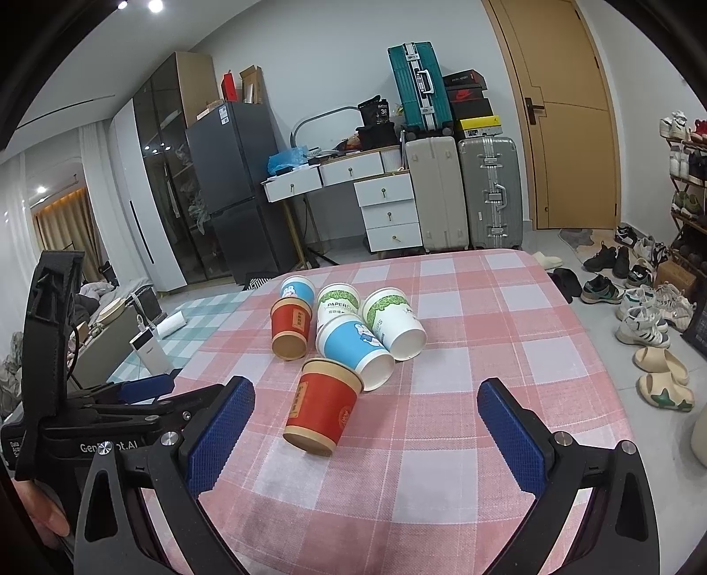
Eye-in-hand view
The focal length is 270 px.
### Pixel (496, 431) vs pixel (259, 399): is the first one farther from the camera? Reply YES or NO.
NO

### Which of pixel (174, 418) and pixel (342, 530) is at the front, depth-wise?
pixel (174, 418)

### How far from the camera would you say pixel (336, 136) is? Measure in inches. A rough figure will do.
69 inches

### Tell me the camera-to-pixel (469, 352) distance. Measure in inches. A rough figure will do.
13 inches

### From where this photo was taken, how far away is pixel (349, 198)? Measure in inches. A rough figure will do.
80 inches

